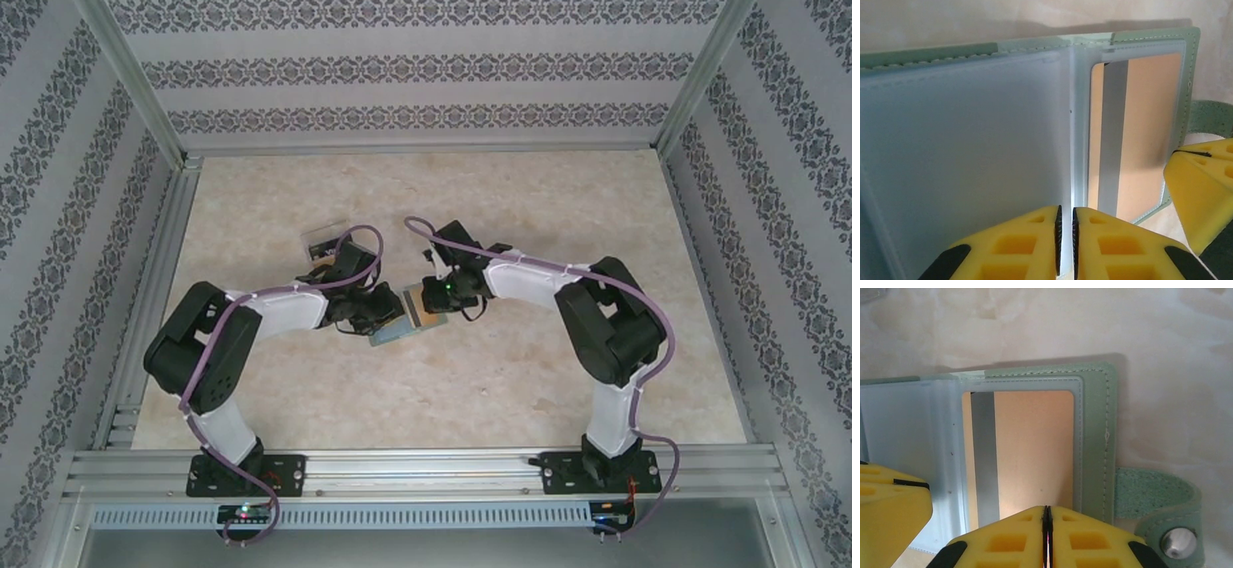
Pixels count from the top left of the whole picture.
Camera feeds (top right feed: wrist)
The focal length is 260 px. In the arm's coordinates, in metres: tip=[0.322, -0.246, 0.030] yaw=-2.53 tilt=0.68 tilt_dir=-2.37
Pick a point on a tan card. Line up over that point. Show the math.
Tan card: pixel (1149, 129)
Spot straight below the gripper: (1053, 206)
Error right in the picture ≈ 0.055 m
Error up in the picture ≈ 0.020 m
Picture right, in the arm's axes = (cos(yaw), sin(yaw)) = (cos(-2.53), sin(-2.53)) = (-0.819, -0.574)
Picture up, in the arm's axes = (-sin(yaw), cos(yaw)) = (0.574, -0.819)
Move = error right × picture right + error up × picture up = 0.055 × (-0.819, -0.574) + 0.020 × (0.574, -0.819) = (-0.034, -0.048) m
Target = tip + move = (0.322, -0.246) + (-0.034, -0.048) = (0.288, -0.294) m
Distance to move = √((-0.034)² + (-0.048)²) = 0.059 m
Lined up already (within 0.02 m)? 0.059 ≥ 0.02, so no
